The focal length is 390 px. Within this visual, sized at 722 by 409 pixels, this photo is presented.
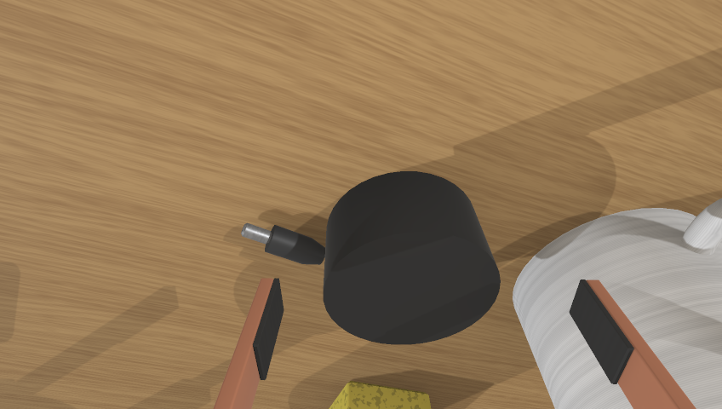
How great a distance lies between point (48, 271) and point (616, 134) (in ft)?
0.77

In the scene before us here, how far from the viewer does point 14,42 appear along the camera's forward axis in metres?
0.11

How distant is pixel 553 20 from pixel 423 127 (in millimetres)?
48

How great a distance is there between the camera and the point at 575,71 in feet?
0.40

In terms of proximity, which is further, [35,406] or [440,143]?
[35,406]

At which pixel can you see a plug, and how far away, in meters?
(287, 244), 0.151 meters

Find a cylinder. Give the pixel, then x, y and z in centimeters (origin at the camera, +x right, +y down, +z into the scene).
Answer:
[407, 261], at (1.5, 1.8, 12.6)

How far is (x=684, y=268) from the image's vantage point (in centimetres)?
13.4

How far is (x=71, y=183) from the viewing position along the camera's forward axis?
5.58 inches

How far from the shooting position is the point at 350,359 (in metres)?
0.22

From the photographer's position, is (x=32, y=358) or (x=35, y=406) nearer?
(x=32, y=358)

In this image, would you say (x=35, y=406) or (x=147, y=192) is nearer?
(x=147, y=192)

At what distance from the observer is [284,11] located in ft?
0.35

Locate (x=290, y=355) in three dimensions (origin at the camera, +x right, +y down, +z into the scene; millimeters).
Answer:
(-39, 85, 219)

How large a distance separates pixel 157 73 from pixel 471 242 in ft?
0.35

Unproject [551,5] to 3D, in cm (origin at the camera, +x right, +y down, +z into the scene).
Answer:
(5.3, -5.6, 10.9)

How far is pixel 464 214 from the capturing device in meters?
0.13

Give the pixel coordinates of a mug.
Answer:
[646, 287]

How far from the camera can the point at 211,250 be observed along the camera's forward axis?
0.17m

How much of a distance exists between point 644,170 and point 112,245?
0.21 meters
